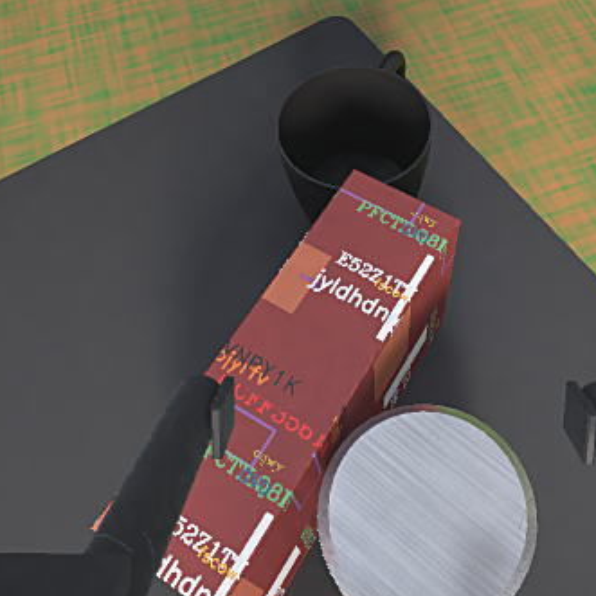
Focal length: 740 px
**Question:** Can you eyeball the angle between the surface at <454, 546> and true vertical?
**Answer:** 90 degrees

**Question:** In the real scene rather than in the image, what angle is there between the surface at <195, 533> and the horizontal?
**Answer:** 0 degrees

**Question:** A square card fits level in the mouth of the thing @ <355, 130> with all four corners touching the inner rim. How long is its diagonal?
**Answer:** 79 millimetres

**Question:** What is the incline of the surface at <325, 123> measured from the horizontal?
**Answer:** 83 degrees

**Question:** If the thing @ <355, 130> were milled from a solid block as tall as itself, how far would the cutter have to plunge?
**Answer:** 67 millimetres

